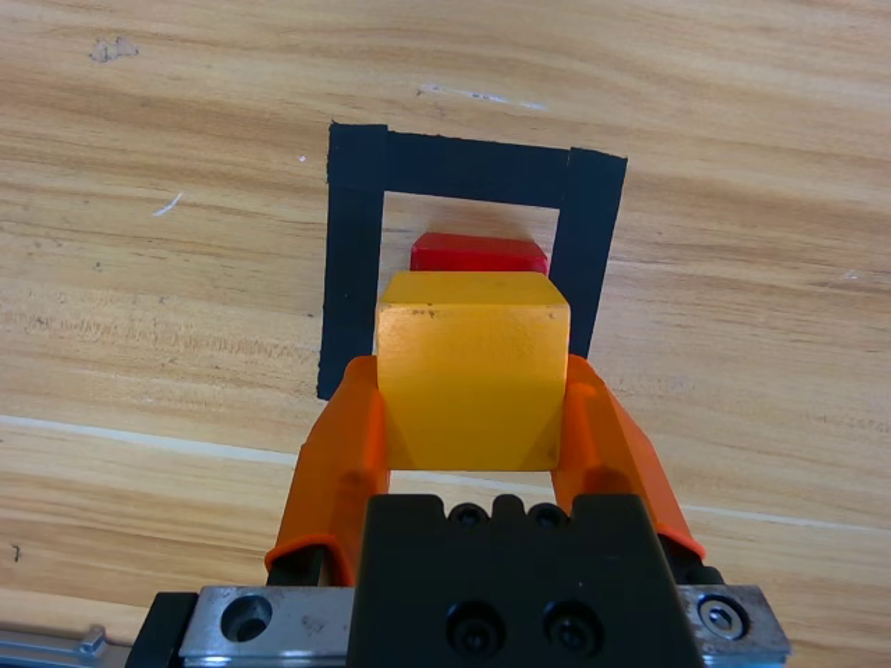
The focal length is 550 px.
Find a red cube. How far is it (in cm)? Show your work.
Position in the image: (476, 253)
Edges: (411, 251), (545, 255)
Size in pixels = √((545 - 411)² + (255 - 251)²) = 134 px
Real size ≈ 4.3 cm
Distance from the camera = focal length × real size / size in pixels = 550 × 4.3 / 134 = 17.6 cm
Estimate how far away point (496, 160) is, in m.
0.188
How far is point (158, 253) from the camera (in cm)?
20.4
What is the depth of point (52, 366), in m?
0.220
